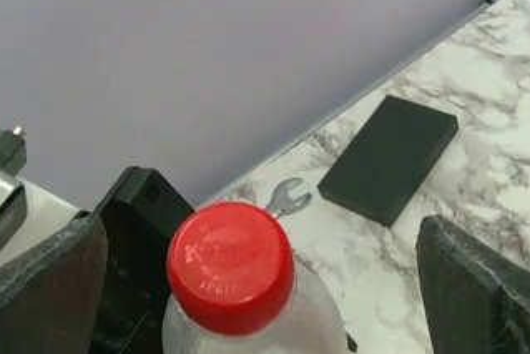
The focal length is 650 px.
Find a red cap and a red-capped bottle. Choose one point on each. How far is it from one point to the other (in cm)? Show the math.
Red cap: at (230, 253), depth ≈ 17.0 cm
Red-capped bottle: at (255, 331), depth ≈ 17.4 cm
Difference in the image plane ≈ 2.2 cm
Depth difference = 17.4 - 17.0 = 0.4 cm
Total distance = √(difference in the image plane² + depth difference²) = √(2.2² + 0.4²) = 2.2 cm
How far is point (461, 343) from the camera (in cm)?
11.2
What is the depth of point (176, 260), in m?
0.17
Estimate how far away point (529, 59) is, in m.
0.83
